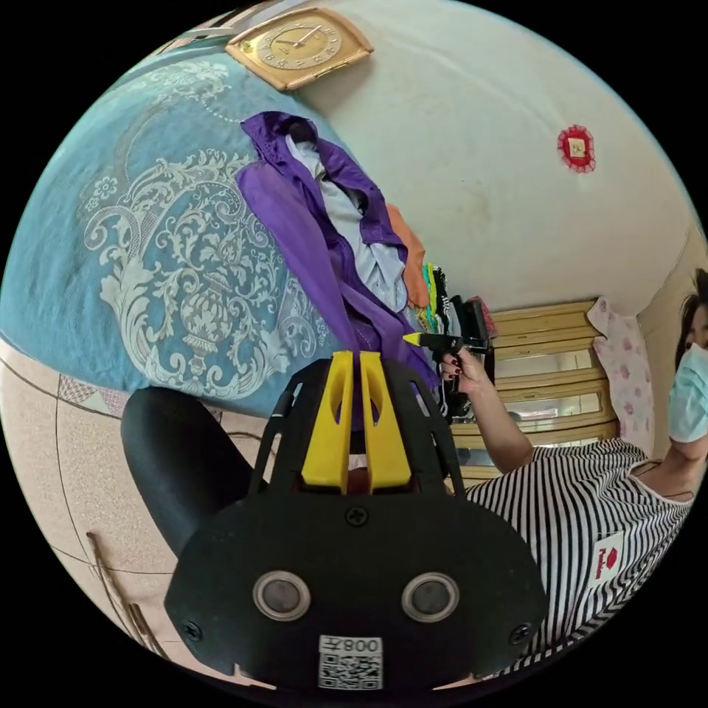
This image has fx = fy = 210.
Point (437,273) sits 40.4 inches from the camera.
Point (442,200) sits 32.0 inches from the camera.
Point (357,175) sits 17.1 inches from the camera.
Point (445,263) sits 48.4 inches from the camera.
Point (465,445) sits 60.2 inches from the camera.
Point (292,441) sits 2.9 inches from the camera.
